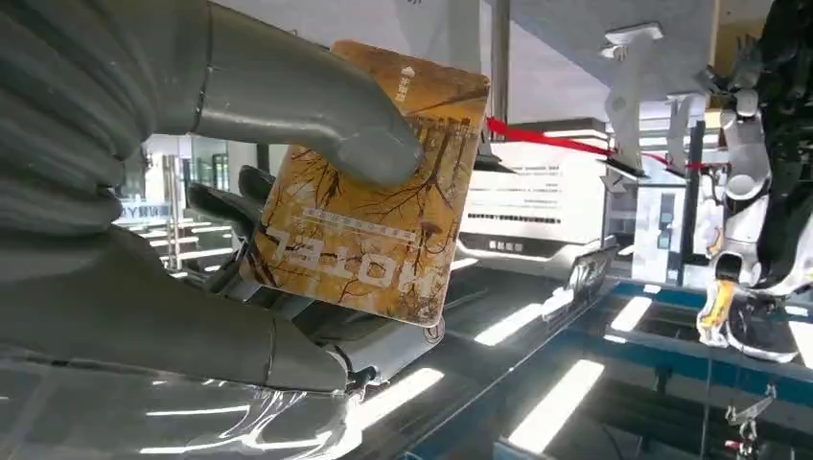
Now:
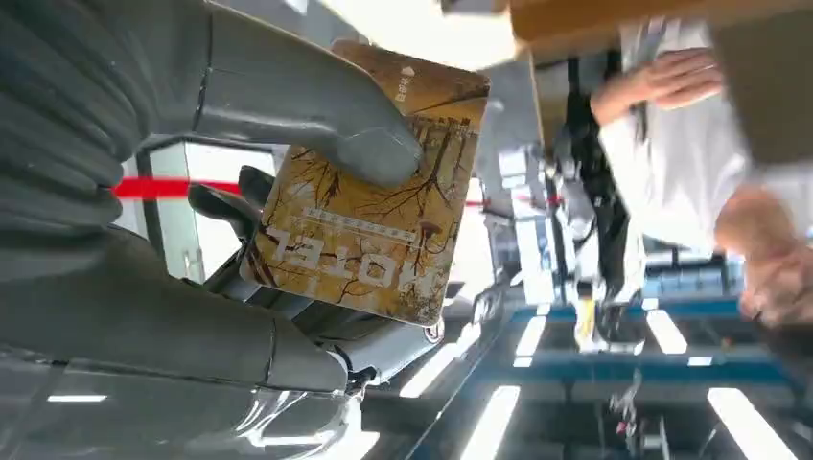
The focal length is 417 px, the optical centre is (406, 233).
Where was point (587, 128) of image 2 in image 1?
[793, 49]
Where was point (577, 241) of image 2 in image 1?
[737, 203]
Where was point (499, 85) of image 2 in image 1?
[663, 4]
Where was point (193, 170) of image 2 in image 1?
hidden
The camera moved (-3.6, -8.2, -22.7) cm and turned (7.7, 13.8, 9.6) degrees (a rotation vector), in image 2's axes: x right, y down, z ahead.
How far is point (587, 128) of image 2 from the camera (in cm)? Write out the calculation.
In image 1: (793, 49)
Lens distortion: small
Without the rotation = (793, 49) rotated by (-7.7, -13.8, -9.6) degrees = (602, 93)
Parallax in y = 93 - 128 = -35 px
Pixels from centre = 93 - 233 = -140 px
Depth = (focal length · move down - pixels from centre · move ahead) / parallax = (417 · (-8.2) - (-140) · (-22.7)) / (-35) = (-3419.4 - 3178) / (-35) = -6597.4 / (-35) = 188.5 cm
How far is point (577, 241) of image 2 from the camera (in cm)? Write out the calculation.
In image 1: (737, 203)
Lens distortion: small
Without the rotation = (737, 203) rotated by (-7.7, -13.8, -9.6) degrees = (592, 220)
Parallax in y = 220 - 241 = -21 px
Pixels from centre = 220 - 233 = -13 px
Depth = (focal length · move down - pixels from centre · move ahead) / parallax = (417 · (-8.2) - (-13) · (-22.7)) / (-21) = (-3419.4 - 295.1) / (-21) = -3714.5 / (-21) = 176.9 cm
